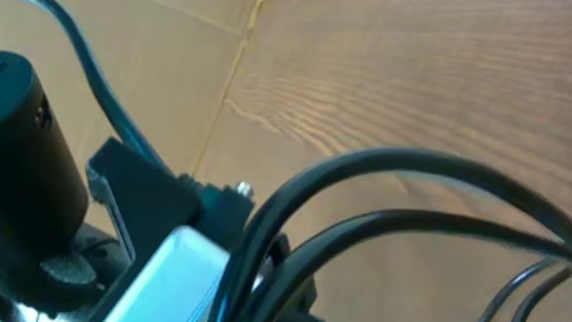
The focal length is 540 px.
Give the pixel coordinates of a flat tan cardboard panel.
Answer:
(84, 9)

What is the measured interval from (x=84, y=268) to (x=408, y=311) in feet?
0.985

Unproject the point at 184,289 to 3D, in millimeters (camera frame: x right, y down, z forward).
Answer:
(-21, 26, 107)

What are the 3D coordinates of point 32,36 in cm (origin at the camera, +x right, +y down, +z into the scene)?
(-42.5, -21.0, 84.6)

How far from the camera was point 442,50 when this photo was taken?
1.628 feet

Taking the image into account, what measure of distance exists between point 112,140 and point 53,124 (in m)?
0.056

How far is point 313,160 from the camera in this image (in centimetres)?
63.3

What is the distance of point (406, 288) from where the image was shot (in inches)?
17.16

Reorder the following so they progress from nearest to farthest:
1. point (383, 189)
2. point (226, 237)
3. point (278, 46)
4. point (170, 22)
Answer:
point (226, 237) → point (383, 189) → point (278, 46) → point (170, 22)

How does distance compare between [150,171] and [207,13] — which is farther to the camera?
[207,13]

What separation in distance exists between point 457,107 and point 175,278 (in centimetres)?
38.9

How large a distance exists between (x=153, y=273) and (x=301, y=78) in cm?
64.2

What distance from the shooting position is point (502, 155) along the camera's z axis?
40.2cm

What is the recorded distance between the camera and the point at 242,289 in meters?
0.097

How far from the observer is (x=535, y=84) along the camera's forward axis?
15.69 inches

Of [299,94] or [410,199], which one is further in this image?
[299,94]

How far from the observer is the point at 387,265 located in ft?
1.520

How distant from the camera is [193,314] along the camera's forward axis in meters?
0.105
